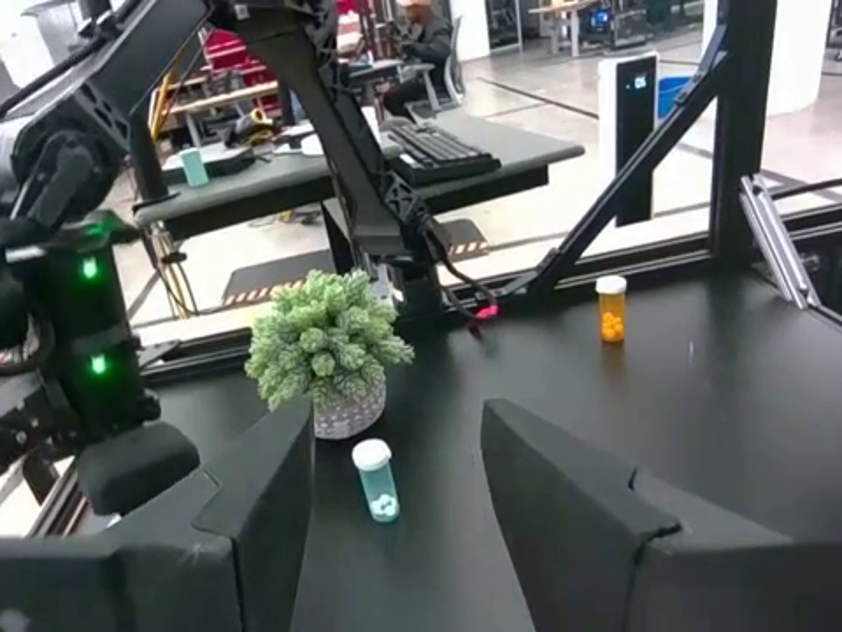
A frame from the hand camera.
Q: How far ahead of your fingertips is the white cap at <372, 450>, counting only the way the gripper faces? Tell me briefly.
A: 28.1 cm.
